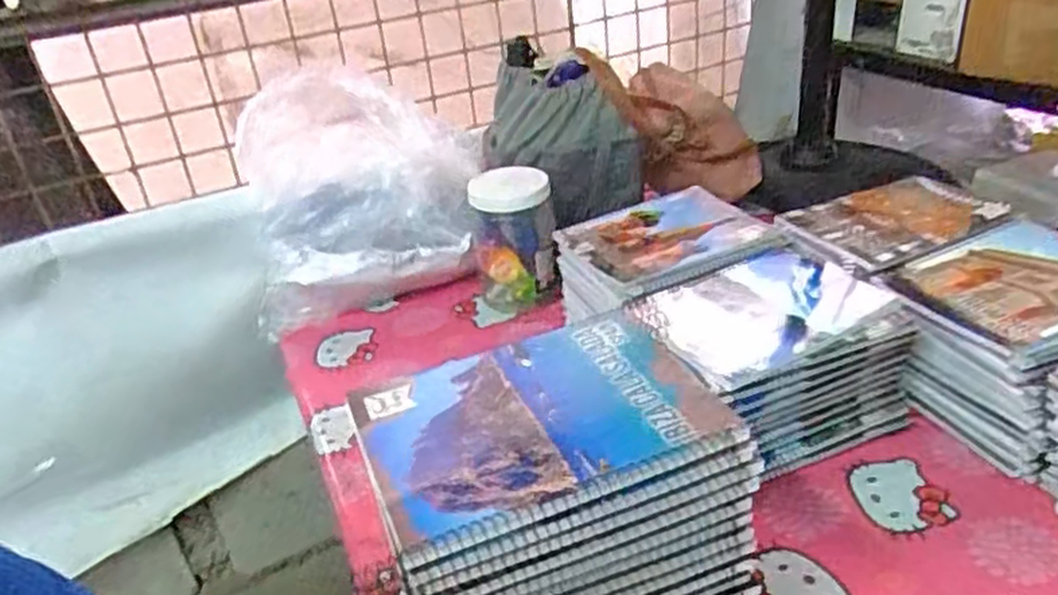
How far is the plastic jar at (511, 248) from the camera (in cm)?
97.5
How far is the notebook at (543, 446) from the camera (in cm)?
47.7
